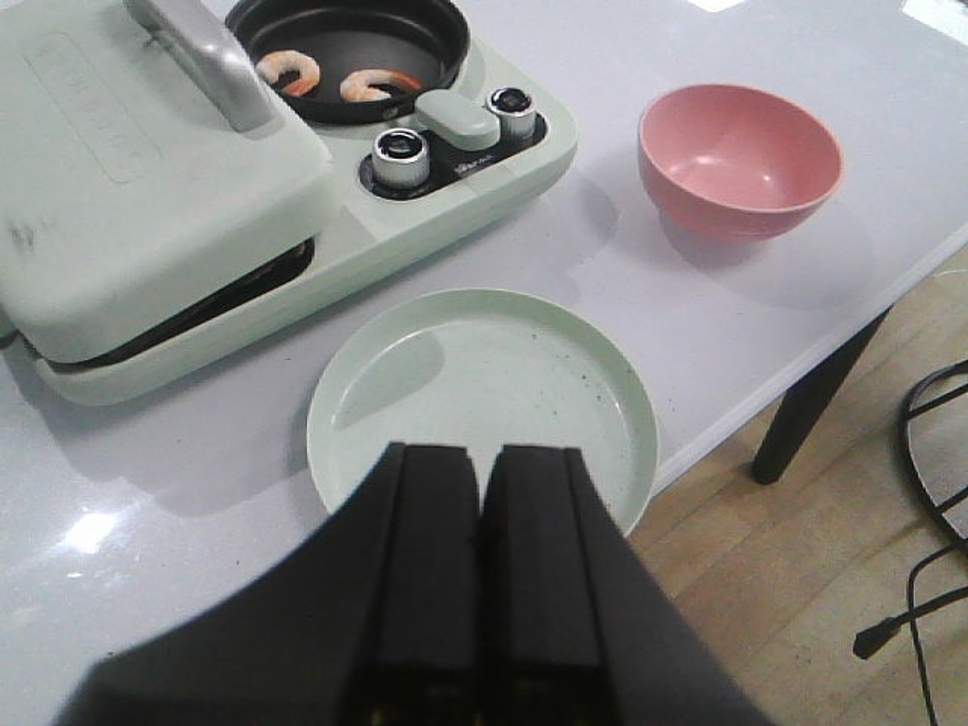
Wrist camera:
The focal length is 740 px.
Grasp planning: width of the pink bowl @ (737,165), in centimetres? Number only. -> 13.3
What distance is there between the shrimp @ (357,86) and the pink bowl @ (737,165), in centimetres? Number only. -> 27.9
